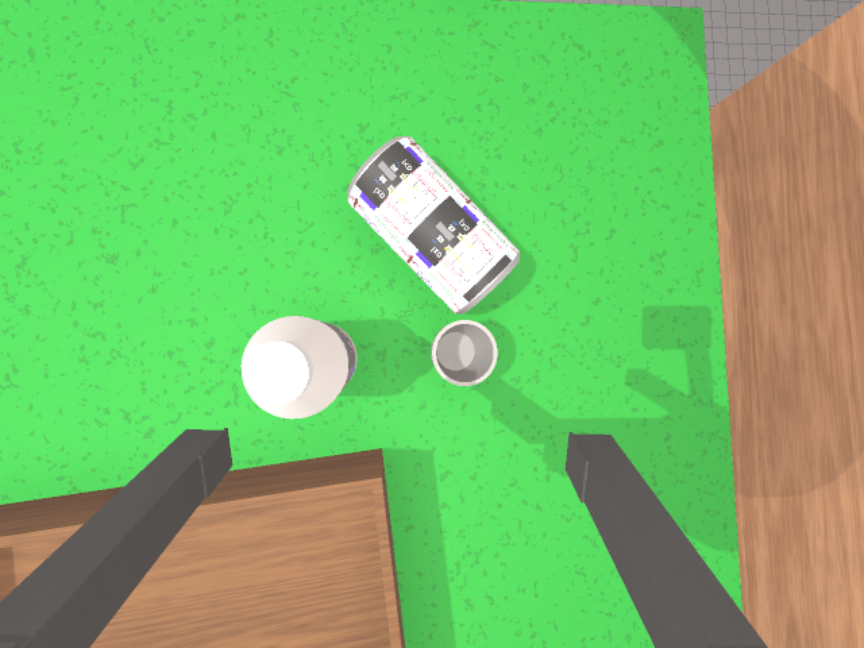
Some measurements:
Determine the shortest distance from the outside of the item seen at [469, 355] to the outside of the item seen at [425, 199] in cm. 0.6
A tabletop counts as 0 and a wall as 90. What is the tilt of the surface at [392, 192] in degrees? 21
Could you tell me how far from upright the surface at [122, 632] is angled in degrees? 90
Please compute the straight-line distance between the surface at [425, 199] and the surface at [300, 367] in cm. 14.7
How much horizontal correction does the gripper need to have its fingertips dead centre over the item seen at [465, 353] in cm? 5.7
